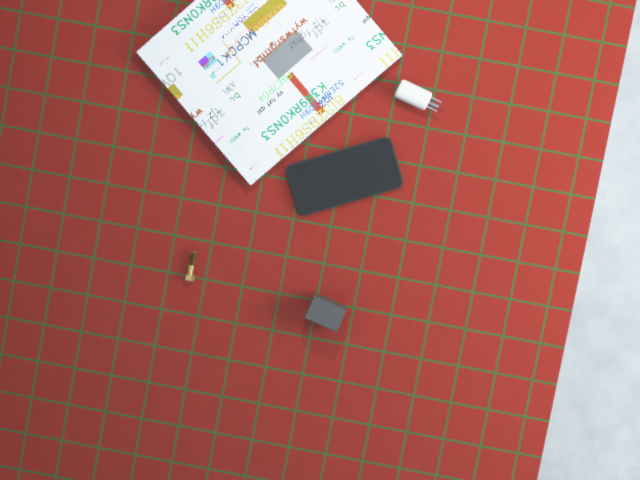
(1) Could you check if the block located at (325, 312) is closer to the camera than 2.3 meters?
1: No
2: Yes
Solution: 2
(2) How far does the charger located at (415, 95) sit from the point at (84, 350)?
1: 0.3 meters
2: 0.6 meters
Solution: 2
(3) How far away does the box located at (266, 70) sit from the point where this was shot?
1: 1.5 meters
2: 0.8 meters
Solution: 1
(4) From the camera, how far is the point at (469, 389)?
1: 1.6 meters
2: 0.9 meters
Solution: 1
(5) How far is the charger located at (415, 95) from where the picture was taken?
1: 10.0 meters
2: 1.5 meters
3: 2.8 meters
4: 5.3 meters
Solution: 2
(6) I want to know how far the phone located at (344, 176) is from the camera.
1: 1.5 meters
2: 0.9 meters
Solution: 1
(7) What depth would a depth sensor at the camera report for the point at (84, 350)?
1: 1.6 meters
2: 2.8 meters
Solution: 1
